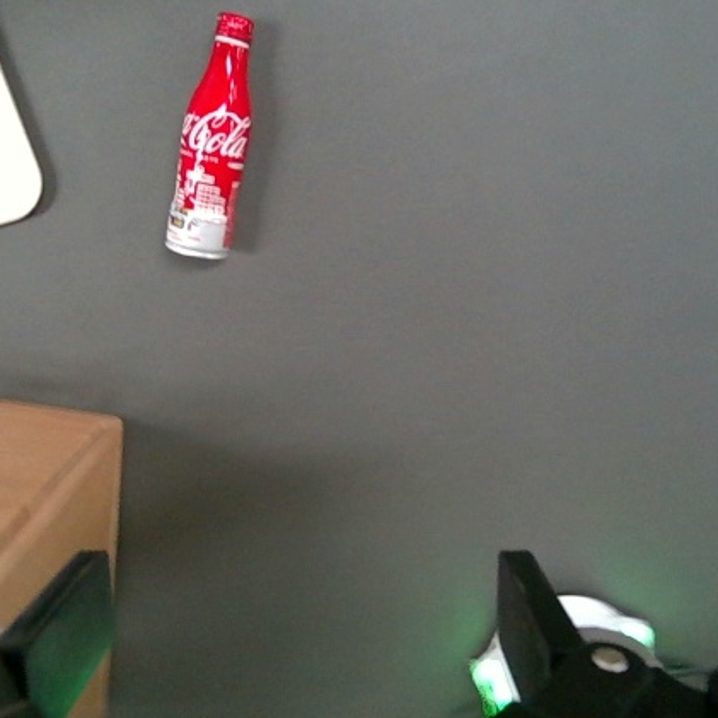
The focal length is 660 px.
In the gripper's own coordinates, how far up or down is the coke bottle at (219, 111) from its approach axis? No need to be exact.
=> up 18cm
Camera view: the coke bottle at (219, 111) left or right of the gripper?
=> left
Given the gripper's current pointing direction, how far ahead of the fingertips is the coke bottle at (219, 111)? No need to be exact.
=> ~37cm
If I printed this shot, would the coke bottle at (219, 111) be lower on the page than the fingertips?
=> no
